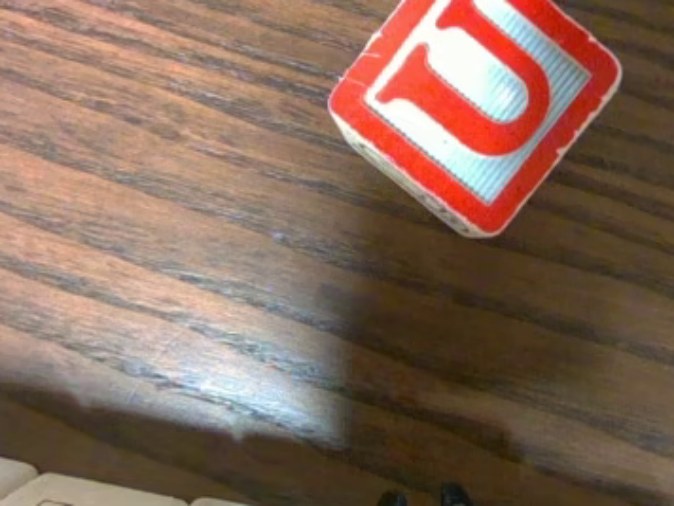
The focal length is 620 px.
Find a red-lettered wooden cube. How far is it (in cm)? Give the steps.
Position in the image: (474, 90)
Edges: (386, 21), (557, 159)
Apparent span = sqrt((557 - 386)^2 + (159 - 21)^2) = 220 px
Physical span: about 3.0 cm
Depth = focal length * physical span / apparent span = 620 * 3.0 / 220 = 8.5 cm
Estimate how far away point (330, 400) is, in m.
0.119
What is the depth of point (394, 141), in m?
0.084
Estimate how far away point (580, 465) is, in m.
0.120
